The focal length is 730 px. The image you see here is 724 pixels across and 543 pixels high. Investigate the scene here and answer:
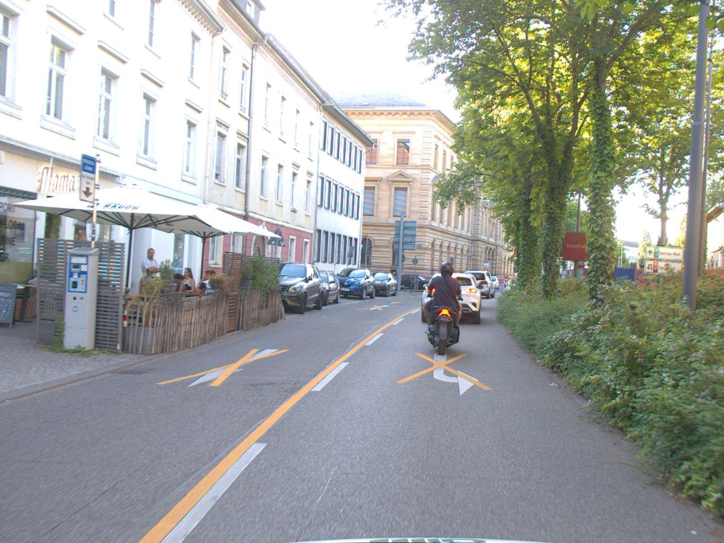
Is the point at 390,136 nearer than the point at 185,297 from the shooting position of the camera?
No

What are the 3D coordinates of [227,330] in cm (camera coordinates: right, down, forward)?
(-310, 129, 1702)

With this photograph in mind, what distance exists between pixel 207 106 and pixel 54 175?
1158 cm

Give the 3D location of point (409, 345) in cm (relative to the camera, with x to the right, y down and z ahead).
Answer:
(101, 149, 1549)

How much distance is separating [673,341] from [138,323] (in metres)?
9.46

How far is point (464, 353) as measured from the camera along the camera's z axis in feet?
45.5

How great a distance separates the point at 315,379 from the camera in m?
10.2

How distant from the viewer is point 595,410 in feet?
26.4

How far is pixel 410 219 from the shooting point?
71049 mm

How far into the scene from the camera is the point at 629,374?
7284 millimetres

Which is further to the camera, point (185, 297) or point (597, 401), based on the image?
point (185, 297)

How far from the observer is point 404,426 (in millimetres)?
7255

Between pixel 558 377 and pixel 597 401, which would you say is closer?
pixel 597 401

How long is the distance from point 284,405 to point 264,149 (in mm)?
28245

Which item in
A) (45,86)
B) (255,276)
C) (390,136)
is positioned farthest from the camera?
(390,136)

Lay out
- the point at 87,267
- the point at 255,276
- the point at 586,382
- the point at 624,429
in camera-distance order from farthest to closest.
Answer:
1. the point at 255,276
2. the point at 87,267
3. the point at 586,382
4. the point at 624,429

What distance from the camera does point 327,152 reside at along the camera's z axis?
48.6 m

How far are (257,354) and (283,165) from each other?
86.4ft

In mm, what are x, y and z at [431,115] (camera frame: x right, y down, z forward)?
(6710, -14358, 70229)

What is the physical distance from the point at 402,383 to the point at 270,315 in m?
10.8

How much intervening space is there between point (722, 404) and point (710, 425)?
300 millimetres

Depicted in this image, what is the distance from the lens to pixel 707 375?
20.6 ft

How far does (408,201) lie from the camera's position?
233 ft
